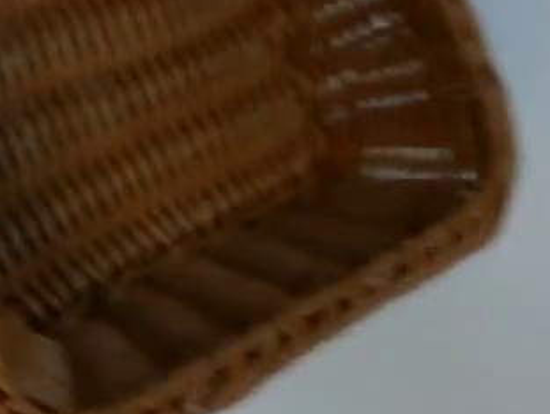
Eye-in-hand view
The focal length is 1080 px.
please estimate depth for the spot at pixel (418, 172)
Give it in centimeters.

37.7

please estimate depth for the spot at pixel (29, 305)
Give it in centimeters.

32.9

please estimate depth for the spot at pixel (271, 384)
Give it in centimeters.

37.4

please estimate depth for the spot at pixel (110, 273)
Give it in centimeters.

34.5

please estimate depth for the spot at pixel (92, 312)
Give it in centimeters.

33.7

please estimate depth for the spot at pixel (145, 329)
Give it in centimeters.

31.8

